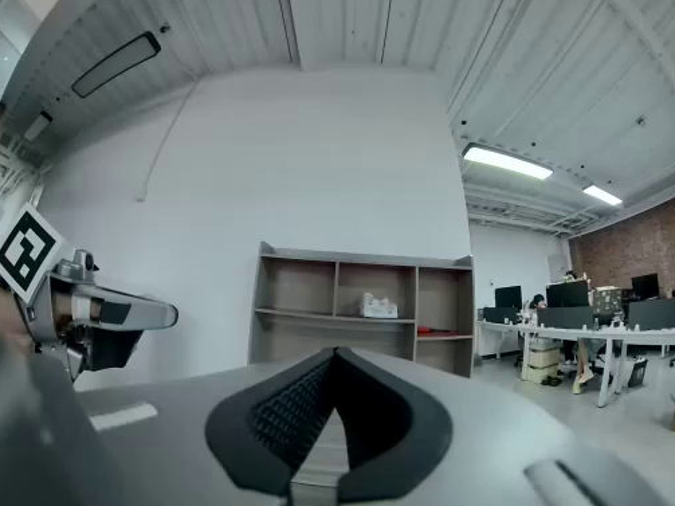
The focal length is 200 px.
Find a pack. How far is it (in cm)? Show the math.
Position in the image: (377, 308)
Opposite edges: (361, 304), (398, 307)
Size in the image = √((398 − 361)² + (307 − 304)²) = 37 px
True size ≈ 14.4 cm
Distance from the camera = focal length × true size / size in the image = 200 × 14.4 / 37 = 77.8 cm
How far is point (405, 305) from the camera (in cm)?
82.3
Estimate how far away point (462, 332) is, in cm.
76.3
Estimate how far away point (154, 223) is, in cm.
92.2
